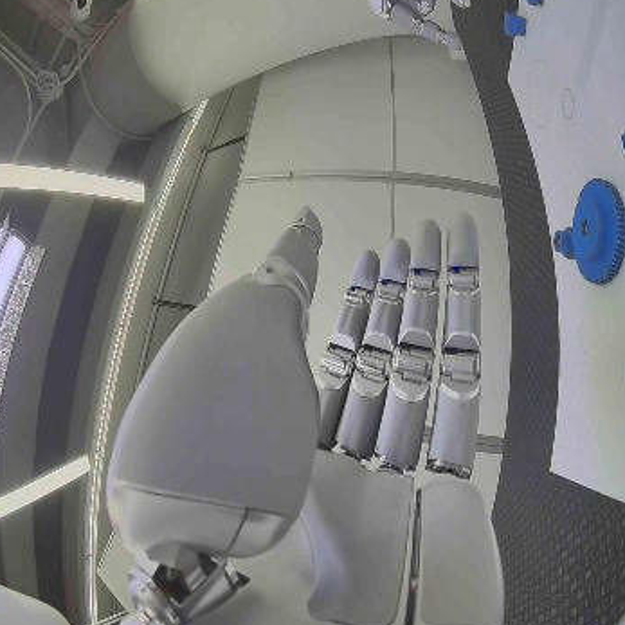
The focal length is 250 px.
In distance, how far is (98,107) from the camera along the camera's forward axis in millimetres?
1076

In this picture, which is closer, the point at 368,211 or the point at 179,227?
the point at 368,211

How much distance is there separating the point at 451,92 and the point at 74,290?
2527 millimetres

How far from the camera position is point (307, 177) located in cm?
110.5

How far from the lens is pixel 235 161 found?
5.328 feet

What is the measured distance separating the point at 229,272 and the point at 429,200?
958mm

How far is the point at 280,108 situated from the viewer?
1229 millimetres

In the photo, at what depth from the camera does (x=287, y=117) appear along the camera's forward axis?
47.27 inches

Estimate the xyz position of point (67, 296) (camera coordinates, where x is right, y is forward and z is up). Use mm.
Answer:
(-1727, 1174, 89)

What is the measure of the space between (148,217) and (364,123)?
1.44 metres

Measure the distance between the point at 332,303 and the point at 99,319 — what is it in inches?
62.14

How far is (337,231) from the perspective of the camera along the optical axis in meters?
1.02

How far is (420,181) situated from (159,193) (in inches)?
63.72

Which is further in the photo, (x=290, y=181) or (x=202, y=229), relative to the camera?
(x=202, y=229)

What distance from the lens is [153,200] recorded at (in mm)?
1389

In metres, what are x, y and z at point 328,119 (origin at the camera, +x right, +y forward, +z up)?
(0.100, 1.113, 0.794)

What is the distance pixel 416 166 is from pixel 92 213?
212.7 cm

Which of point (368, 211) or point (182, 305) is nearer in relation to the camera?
point (368, 211)

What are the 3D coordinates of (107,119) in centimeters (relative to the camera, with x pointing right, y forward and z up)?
(-153.4, 120.8, 119.8)

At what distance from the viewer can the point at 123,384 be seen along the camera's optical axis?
1.41 metres

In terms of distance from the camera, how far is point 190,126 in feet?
5.03
